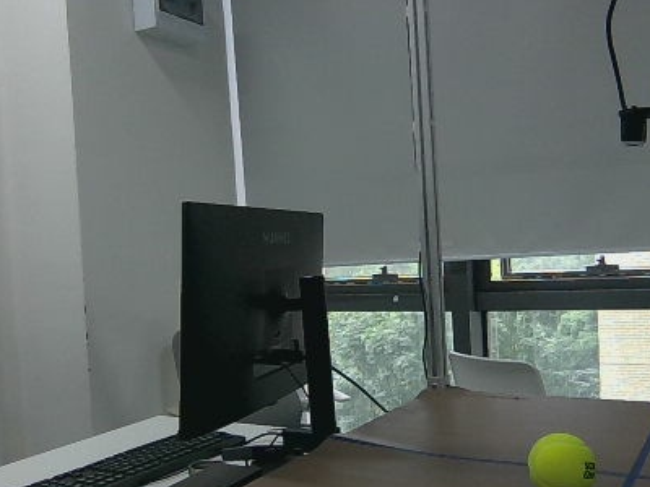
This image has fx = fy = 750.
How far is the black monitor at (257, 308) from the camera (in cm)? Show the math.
Real size ≈ 31.2 cm
Opposite edges: (257, 208), (257, 409)
Size in the image = 409 − 208 = 201 px
Depth = focal length × real size / size in the image = 750 × 31.2 / 201 = 116.4 cm
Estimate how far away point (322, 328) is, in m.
1.198
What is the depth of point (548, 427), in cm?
108.4
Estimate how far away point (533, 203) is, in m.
2.494
